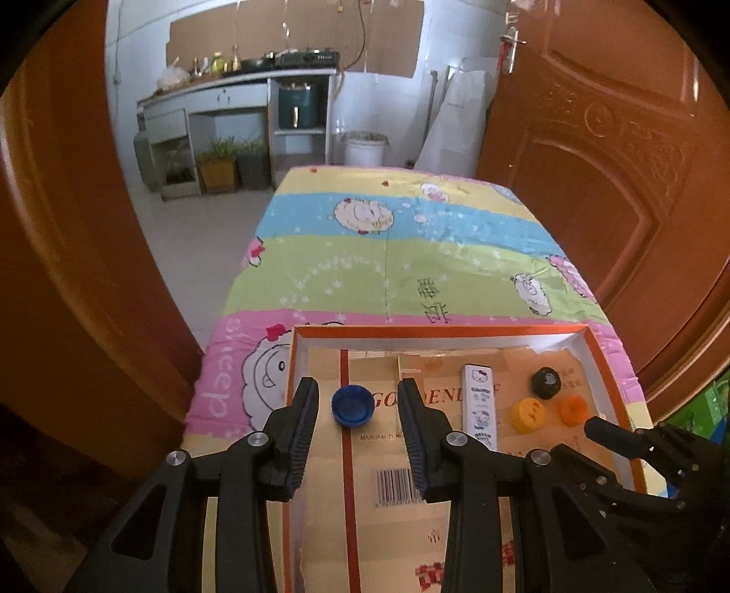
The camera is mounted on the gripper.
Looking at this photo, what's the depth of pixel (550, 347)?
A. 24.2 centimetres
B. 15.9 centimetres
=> A
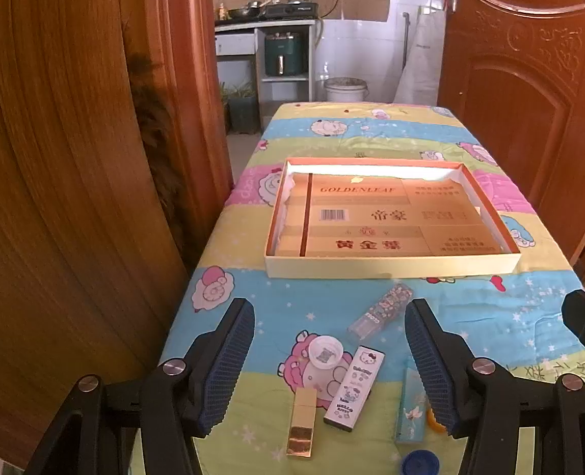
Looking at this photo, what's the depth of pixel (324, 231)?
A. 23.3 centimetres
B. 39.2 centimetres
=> B
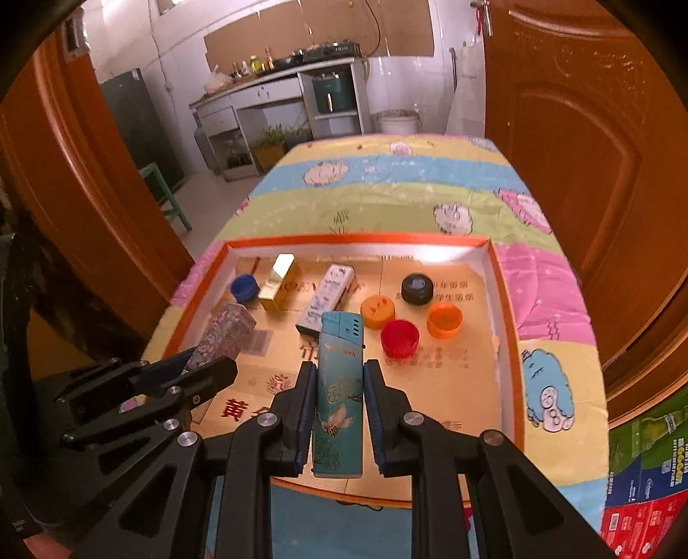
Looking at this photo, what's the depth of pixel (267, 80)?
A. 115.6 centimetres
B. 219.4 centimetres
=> A
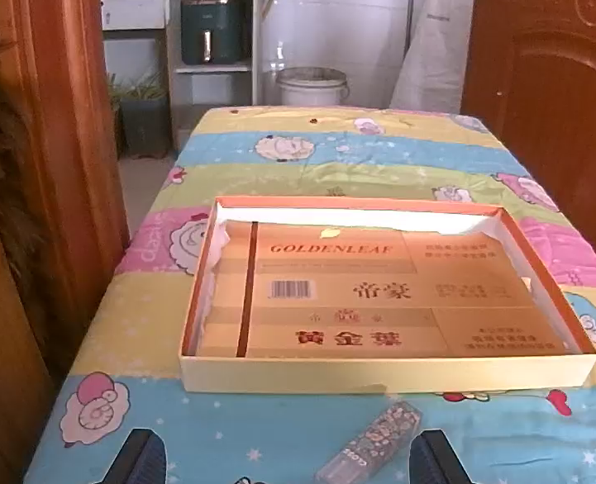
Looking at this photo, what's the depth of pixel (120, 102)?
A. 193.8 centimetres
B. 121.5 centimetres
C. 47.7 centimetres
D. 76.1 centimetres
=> A
